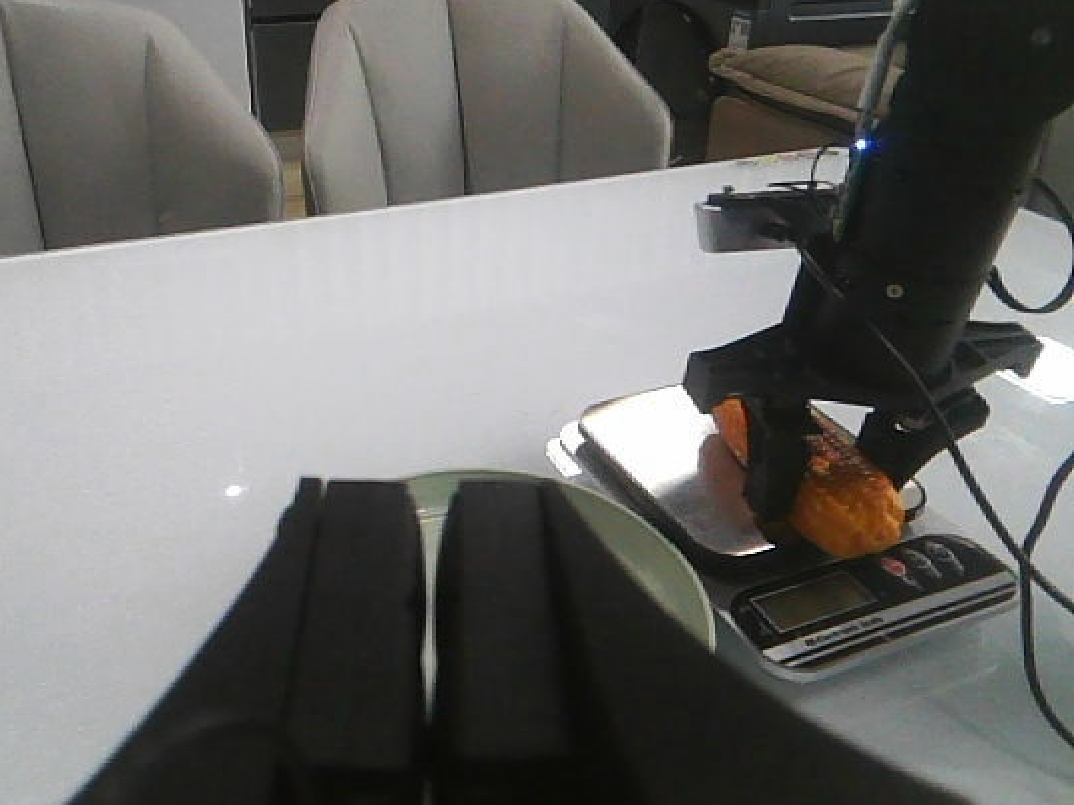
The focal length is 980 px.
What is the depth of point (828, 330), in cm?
41.1
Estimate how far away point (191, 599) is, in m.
0.486
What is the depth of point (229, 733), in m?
0.072
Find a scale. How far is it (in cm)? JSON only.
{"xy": [818, 613], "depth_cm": 44.2}
